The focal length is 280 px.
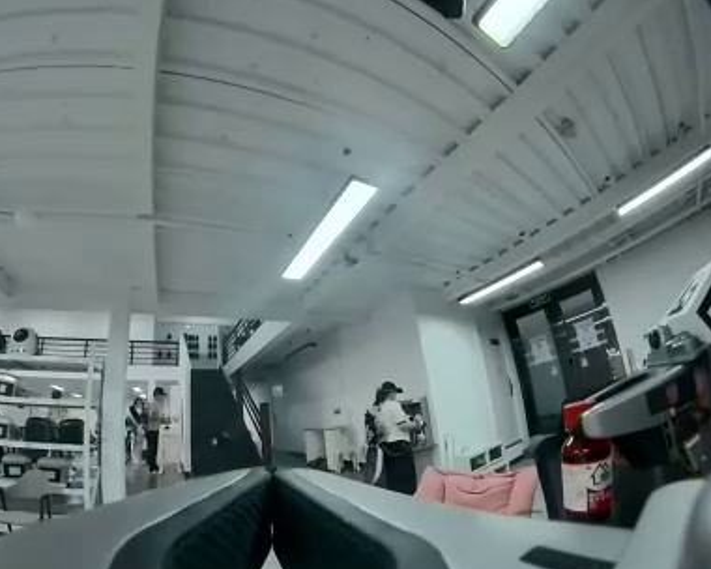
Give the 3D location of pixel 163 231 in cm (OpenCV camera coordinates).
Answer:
(-168.0, -54.2, 215.9)

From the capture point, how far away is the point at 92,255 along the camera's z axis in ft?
6.788

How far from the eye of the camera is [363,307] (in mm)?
4668

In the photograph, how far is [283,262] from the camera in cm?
309.9

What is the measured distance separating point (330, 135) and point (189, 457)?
499.2 centimetres

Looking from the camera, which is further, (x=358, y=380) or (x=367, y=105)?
(x=358, y=380)

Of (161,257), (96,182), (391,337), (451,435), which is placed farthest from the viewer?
(391,337)

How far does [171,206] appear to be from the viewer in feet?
6.415

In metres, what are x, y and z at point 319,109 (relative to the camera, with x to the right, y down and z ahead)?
(-0.171, -1.085, 1.651)

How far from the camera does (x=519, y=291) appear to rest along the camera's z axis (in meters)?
4.716

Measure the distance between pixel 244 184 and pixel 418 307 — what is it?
2958mm

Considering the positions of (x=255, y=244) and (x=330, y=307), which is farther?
(x=330, y=307)

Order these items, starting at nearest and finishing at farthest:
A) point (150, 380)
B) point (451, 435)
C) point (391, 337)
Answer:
1. point (451, 435)
2. point (391, 337)
3. point (150, 380)

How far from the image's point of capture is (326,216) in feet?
6.337

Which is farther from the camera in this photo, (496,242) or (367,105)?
(496,242)

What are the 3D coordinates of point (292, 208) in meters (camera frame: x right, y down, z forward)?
(-0.509, -0.657, 2.373)

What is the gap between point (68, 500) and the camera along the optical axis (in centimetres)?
153.6

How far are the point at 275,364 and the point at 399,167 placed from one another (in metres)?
5.180

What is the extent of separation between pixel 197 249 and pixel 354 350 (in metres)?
3.097

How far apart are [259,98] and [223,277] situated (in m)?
2.186

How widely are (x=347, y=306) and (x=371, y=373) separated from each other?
113.8 centimetres

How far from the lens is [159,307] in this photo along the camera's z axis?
2934 mm

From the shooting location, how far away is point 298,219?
2.528 m
